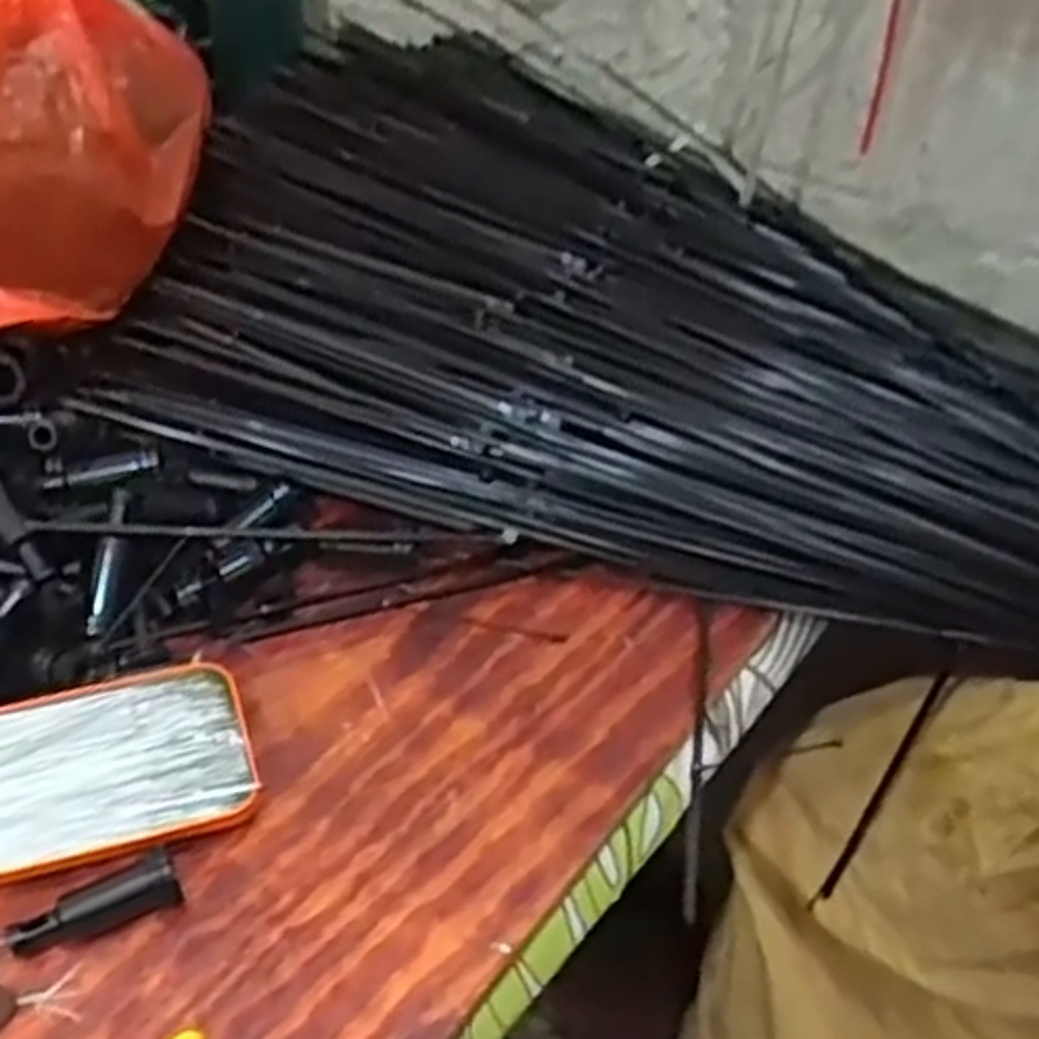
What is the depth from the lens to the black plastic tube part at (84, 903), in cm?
49.1
